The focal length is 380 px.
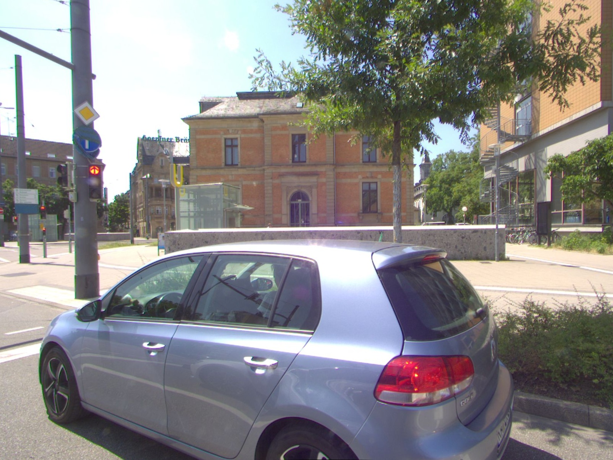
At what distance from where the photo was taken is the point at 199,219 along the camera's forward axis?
25272 millimetres

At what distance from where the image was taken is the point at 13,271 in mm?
15811

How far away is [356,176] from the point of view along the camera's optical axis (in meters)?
33.1

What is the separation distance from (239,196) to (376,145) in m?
23.2

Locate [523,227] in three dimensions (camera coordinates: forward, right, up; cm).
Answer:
(2895, 1712, 20)

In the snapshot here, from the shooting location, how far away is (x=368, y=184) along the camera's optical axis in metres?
33.4

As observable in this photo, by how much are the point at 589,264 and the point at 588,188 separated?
7.56 m

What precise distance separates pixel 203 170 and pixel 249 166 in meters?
4.20

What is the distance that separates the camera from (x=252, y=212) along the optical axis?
112 feet

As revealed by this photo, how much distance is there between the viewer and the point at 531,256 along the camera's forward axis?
1699 cm

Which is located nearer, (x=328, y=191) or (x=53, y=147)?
(x=328, y=191)

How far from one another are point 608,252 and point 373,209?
75.8 ft

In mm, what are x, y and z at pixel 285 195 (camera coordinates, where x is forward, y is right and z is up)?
(32871, -1840, 2850)

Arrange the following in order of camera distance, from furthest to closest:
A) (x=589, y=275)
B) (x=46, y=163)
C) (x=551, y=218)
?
(x=46, y=163) > (x=551, y=218) > (x=589, y=275)

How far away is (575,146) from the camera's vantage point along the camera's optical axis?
2279cm

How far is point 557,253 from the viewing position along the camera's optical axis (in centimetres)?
1788

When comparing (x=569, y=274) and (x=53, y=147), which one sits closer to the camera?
(x=569, y=274)

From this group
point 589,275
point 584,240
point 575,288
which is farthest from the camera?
point 584,240

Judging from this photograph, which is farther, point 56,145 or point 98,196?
point 56,145

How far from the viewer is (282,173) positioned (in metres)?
33.0

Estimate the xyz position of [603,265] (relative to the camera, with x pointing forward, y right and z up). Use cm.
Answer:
(1300, 1067, -120)

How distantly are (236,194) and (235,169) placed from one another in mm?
7676

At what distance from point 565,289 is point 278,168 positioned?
2699cm
